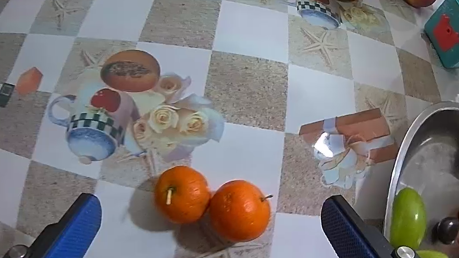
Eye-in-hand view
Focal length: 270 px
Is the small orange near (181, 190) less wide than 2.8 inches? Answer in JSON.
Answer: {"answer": true}
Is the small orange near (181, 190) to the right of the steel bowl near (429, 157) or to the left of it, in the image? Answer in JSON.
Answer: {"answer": "left"}
